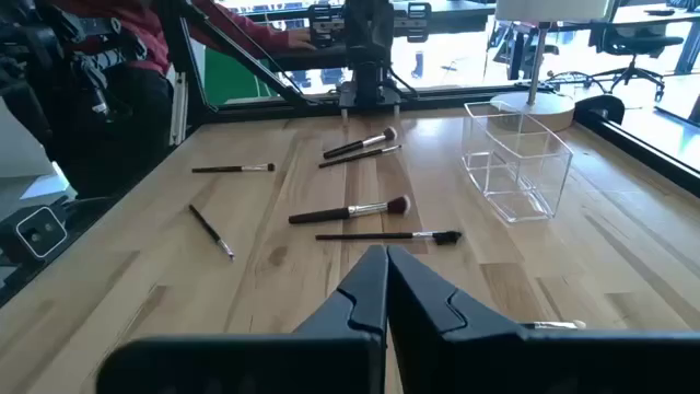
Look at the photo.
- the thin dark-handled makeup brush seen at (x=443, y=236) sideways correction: 7.9 cm to the right.
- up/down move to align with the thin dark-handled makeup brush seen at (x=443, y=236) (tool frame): 11.0 cm down.
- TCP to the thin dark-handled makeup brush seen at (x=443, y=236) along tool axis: 23.3 cm.
